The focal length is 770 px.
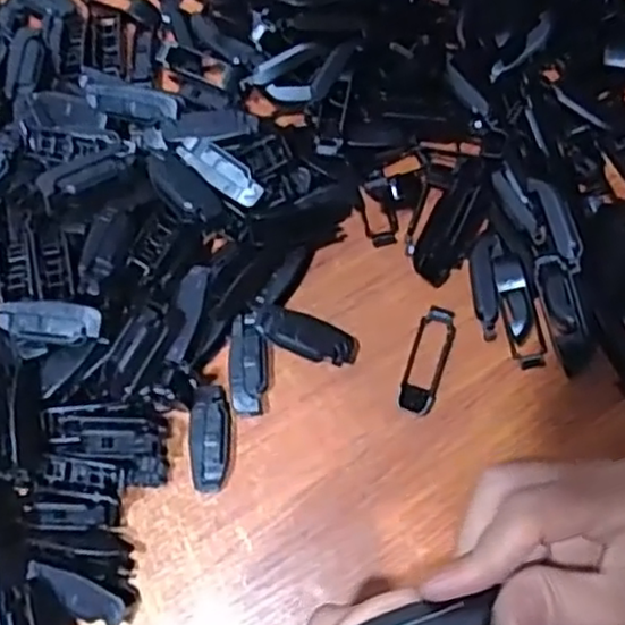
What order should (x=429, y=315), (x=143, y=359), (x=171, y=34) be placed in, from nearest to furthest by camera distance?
(x=143, y=359)
(x=429, y=315)
(x=171, y=34)

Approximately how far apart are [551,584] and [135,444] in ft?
0.63

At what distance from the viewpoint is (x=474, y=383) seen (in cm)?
38.1

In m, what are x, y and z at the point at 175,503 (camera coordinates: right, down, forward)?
(-0.066, 0.091, 0.375)

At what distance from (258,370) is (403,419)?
7.5 centimetres

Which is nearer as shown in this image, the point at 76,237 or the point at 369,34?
the point at 76,237

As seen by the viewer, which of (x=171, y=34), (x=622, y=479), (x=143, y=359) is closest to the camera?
(x=622, y=479)

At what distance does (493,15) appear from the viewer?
424 millimetres

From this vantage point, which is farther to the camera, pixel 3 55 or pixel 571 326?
pixel 3 55

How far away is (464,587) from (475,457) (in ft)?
0.43

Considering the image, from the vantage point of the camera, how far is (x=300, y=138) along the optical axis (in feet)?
1.38

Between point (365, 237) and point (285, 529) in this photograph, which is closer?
point (285, 529)

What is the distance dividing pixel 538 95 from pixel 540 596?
262mm

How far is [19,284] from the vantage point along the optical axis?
1.192 ft

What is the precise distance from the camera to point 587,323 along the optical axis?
0.37m

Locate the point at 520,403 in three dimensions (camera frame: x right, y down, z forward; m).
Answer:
(0.101, 0.044, 0.376)

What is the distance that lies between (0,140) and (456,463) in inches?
10.95

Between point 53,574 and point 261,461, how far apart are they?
0.10 metres

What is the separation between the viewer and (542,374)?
37.9 centimetres

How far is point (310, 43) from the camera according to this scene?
1.361ft

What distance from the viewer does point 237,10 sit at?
0.42 m

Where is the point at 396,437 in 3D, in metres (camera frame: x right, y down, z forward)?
(0.041, 0.061, 0.378)

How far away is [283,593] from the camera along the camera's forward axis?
14.11 inches
